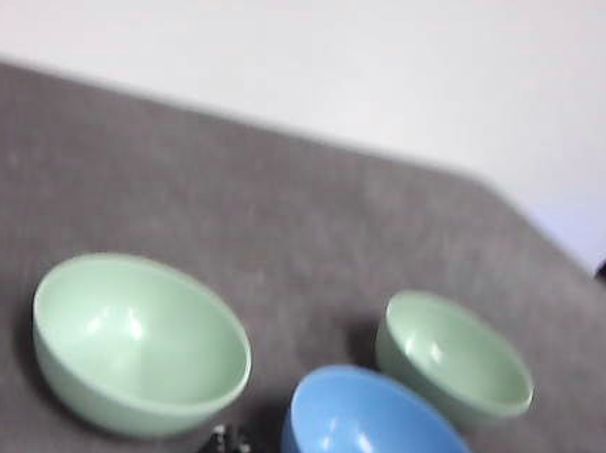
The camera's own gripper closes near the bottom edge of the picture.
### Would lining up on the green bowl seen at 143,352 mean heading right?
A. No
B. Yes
A

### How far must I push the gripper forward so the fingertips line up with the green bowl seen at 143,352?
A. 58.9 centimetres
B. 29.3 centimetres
B

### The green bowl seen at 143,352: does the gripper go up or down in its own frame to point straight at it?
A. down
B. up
A

